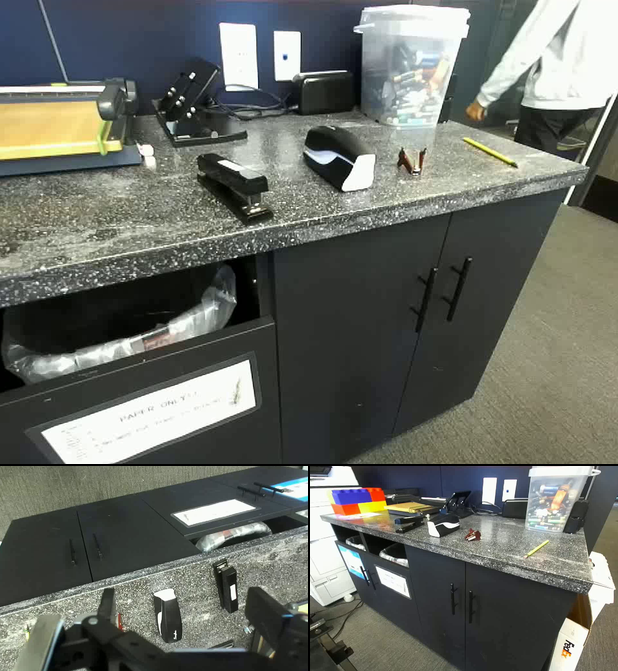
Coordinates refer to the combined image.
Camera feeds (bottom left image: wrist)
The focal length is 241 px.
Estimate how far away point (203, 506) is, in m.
0.919
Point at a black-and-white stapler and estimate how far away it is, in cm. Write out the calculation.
Pixel: (170, 621)
Endpoints: (155, 618), (180, 613)
Size in pixels = √((180 - 155)² + (618 - 613)²) = 25 px
Real size ≈ 6.1 cm
Distance from the camera = focal length · real size / size in pixels = 241 · 6.1 / 25 = 58.8 cm
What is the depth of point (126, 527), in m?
0.878
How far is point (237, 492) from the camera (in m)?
1.000
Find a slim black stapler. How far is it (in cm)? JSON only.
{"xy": [229, 589], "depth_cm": 58.8}
